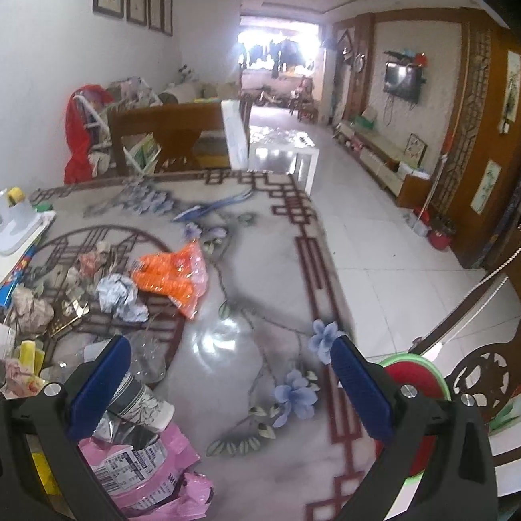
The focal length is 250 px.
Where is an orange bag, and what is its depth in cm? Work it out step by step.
Location: (176, 277)
Endpoints: (163, 253), (182, 315)
Size in the image = √((182 - 163)² + (315 - 253)²) = 65 px
Real size ≈ 8.9 cm
Depth = focal length · real size / size in the image = 250 · 8.9 / 65 = 34.2 cm
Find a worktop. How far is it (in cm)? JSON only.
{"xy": [250, 281], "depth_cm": 36.9}
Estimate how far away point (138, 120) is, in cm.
55.3
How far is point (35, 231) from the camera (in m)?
0.415
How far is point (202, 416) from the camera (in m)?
0.237
